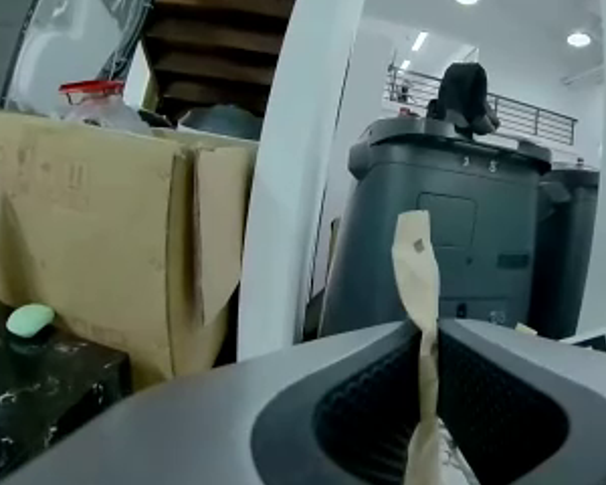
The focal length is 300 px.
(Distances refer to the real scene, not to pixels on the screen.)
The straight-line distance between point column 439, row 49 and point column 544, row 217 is 6.70 m.
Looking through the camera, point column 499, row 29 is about 4.69 m away.
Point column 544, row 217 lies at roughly 0.90 m from the camera.
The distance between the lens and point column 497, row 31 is 4.77 m.
